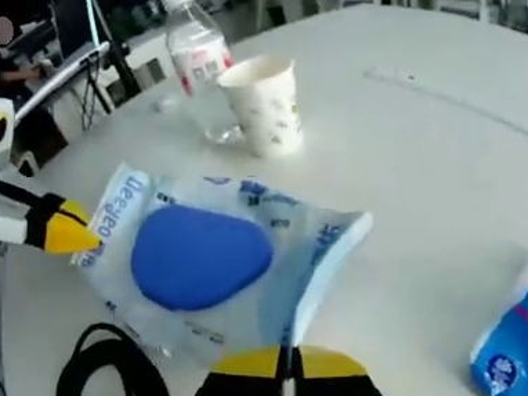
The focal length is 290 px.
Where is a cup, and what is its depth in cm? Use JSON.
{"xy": [259, 86], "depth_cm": 21.0}
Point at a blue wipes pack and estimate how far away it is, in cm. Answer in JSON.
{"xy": [216, 266], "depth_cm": 17.6}
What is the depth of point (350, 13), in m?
0.722
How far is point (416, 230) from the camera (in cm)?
18.4
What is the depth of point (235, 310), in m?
0.158
